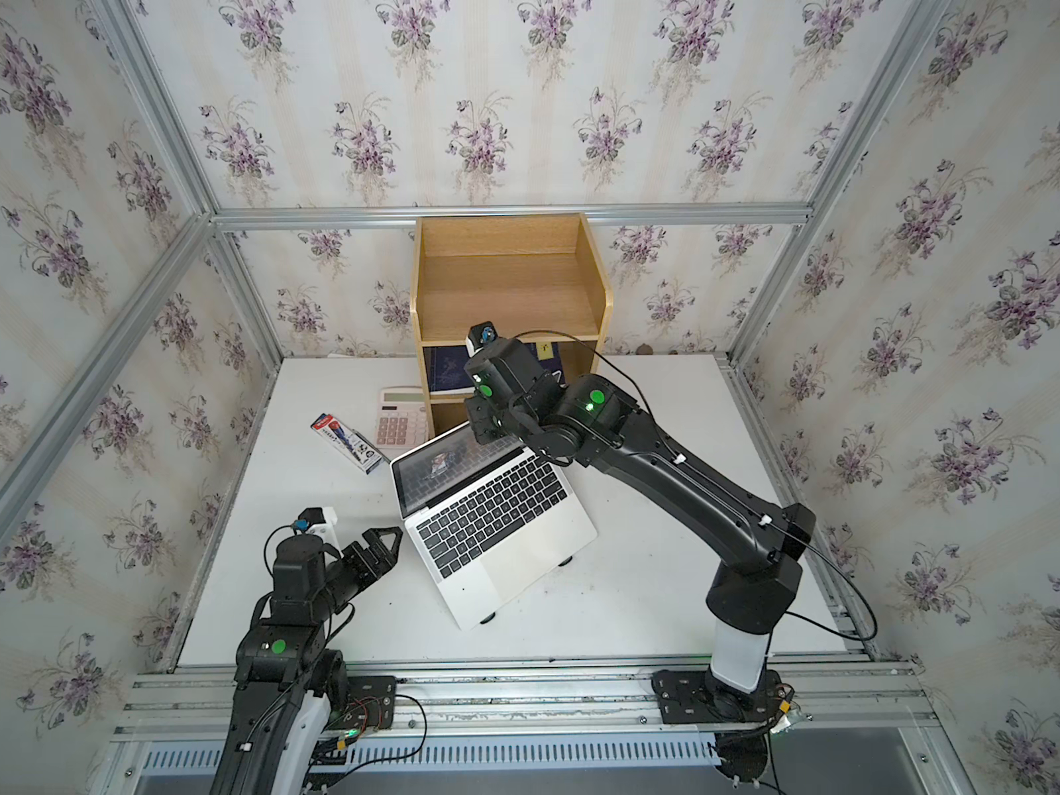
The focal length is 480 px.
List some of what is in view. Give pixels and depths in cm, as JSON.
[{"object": "silver laptop", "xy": [485, 523], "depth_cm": 85.7}, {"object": "pen blister pack", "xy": [350, 442], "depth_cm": 104.3}, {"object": "pink white calculator", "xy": [401, 415], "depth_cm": 107.5}, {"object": "wooden shelf unit", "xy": [542, 281], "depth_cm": 91.8}, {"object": "aluminium front rail frame", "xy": [597, 718], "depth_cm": 73.9}]
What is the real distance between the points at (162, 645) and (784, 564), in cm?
95.9
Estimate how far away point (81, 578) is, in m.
0.685
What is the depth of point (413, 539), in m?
0.811
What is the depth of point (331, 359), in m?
1.249
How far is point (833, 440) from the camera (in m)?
0.939
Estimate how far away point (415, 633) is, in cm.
91.6
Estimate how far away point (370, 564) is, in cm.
69.3
